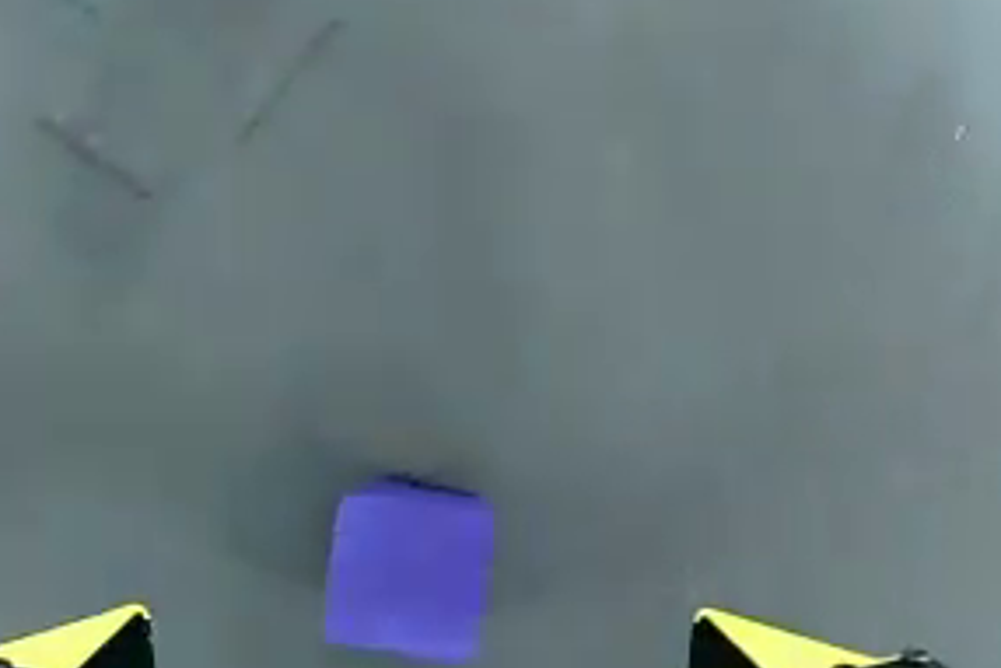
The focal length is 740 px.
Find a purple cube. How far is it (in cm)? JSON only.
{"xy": [407, 564], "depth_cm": 13.5}
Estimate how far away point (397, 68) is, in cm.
17.8
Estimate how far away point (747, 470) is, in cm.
15.8
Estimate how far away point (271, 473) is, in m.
0.170
